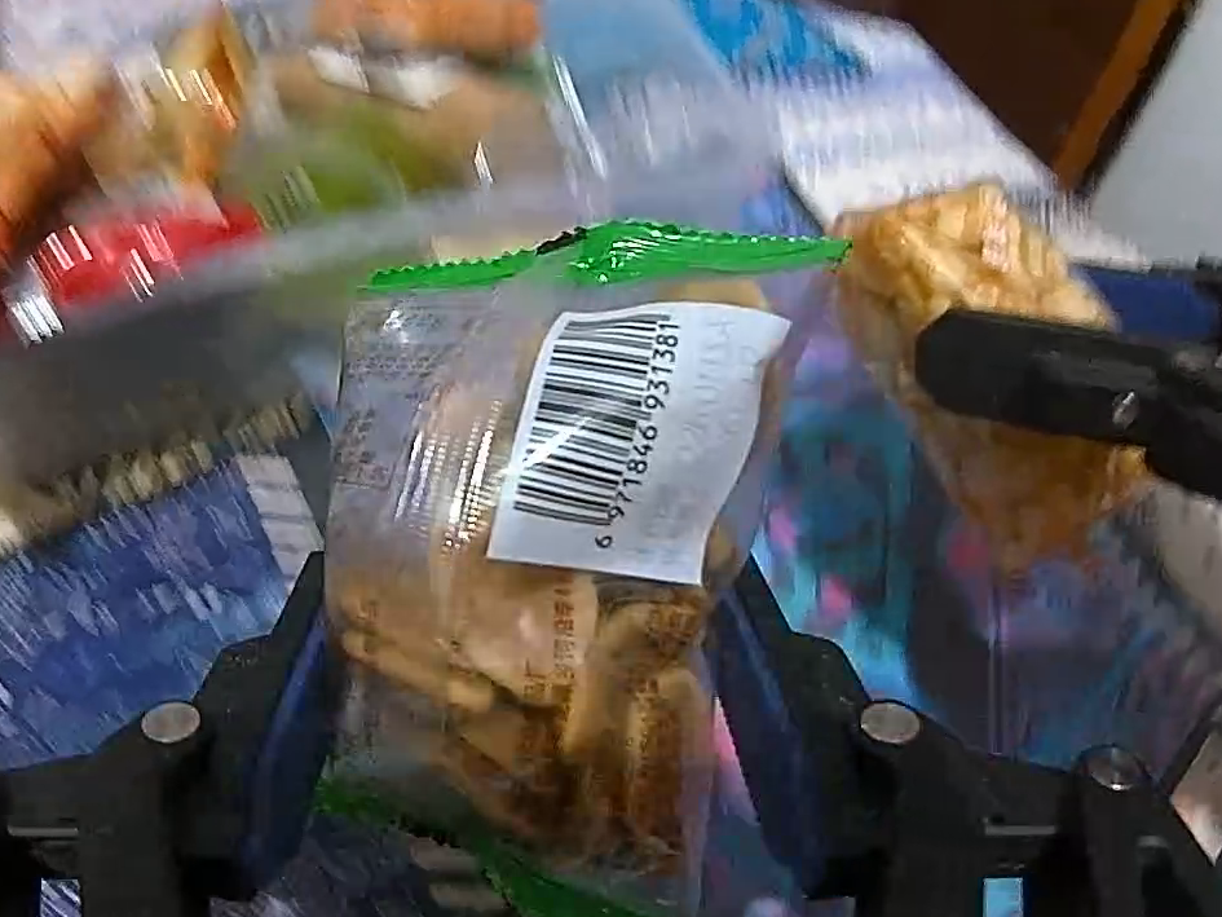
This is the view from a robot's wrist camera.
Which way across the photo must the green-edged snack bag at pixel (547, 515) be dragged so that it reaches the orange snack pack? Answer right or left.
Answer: Right.
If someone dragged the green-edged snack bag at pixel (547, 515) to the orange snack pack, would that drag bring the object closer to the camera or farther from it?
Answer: Farther.
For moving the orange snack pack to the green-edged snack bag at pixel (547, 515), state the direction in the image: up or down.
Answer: Down.
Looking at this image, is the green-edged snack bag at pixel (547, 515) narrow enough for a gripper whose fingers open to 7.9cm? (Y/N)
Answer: Y.
